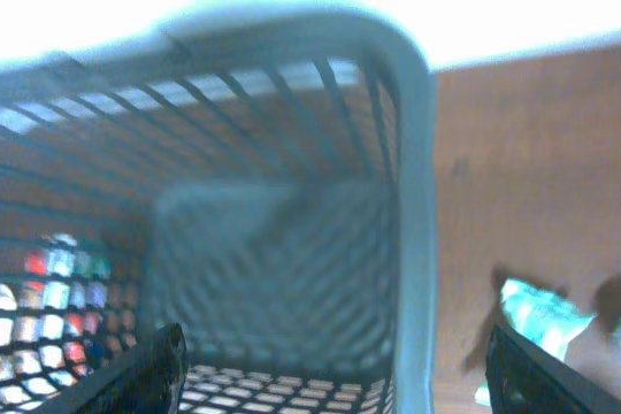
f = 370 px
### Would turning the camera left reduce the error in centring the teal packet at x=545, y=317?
No.

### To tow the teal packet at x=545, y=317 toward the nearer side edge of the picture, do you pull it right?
Yes.

